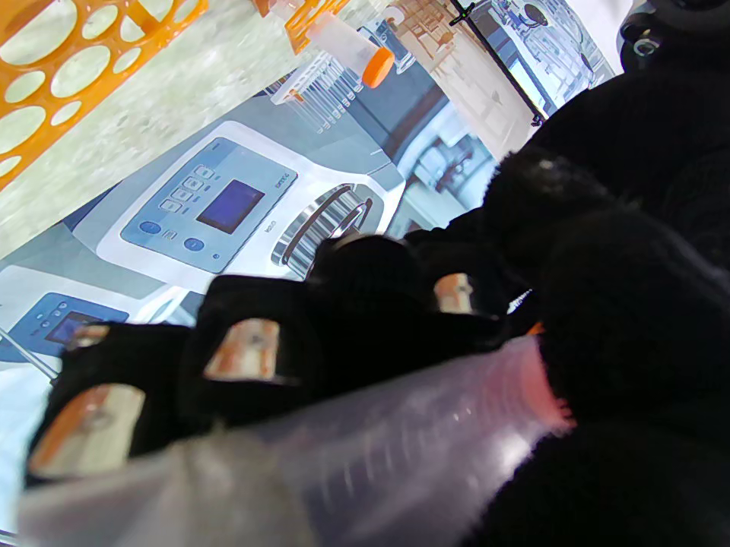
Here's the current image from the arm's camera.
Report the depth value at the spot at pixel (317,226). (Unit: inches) 33.8
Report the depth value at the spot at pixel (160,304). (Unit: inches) 23.5
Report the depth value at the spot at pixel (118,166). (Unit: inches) 17.1
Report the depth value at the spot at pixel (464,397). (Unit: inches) 2.9
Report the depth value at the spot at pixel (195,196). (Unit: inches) 27.7
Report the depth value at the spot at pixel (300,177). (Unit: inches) 35.0
